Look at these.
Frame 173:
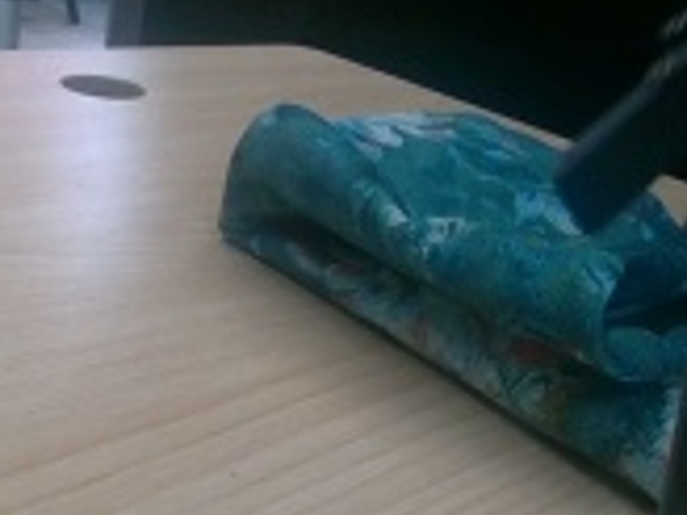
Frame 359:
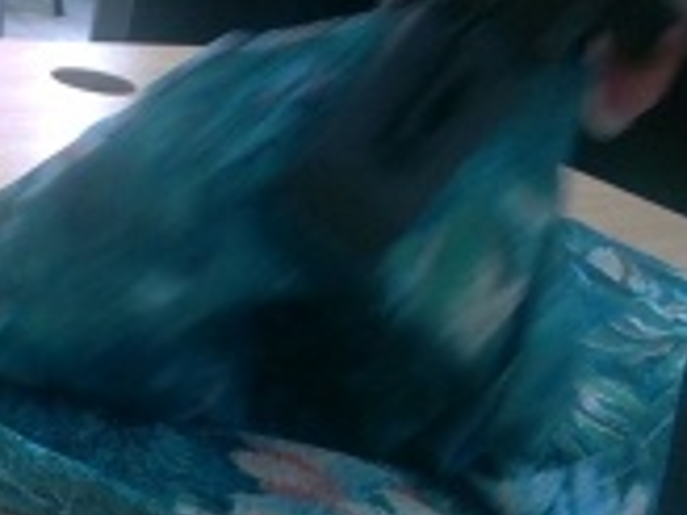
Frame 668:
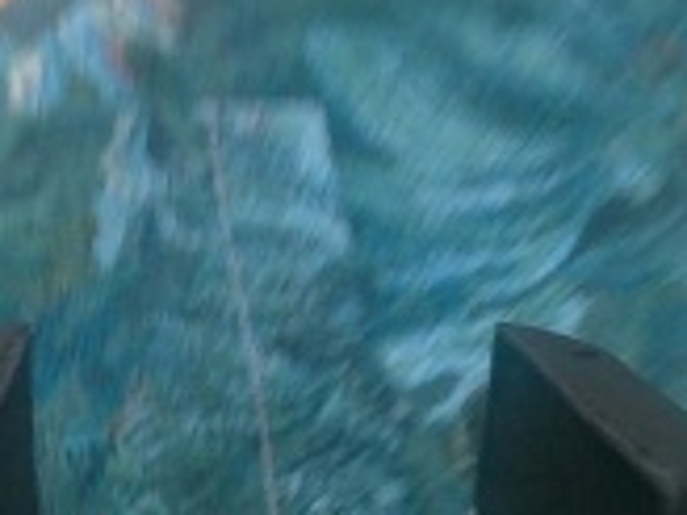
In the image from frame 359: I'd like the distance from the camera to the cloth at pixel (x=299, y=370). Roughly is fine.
Around 204 millimetres
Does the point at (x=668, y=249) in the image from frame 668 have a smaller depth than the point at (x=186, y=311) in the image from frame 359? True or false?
True
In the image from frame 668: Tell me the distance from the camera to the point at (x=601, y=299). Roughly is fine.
Around 140 millimetres
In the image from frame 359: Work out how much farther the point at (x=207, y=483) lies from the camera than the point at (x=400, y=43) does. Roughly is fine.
Around 36 millimetres
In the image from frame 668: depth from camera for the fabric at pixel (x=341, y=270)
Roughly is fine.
Around 135 millimetres
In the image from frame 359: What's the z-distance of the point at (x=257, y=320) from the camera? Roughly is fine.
Around 194 millimetres
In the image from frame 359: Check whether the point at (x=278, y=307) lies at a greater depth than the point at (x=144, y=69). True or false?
False
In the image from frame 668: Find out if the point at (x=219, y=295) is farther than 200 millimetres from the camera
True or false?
False
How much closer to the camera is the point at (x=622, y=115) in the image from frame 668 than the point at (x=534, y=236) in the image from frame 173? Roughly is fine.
105 millimetres
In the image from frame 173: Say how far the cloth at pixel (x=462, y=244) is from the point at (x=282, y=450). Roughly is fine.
Around 79 millimetres
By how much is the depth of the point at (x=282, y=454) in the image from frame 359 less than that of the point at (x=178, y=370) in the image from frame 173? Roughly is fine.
41 millimetres
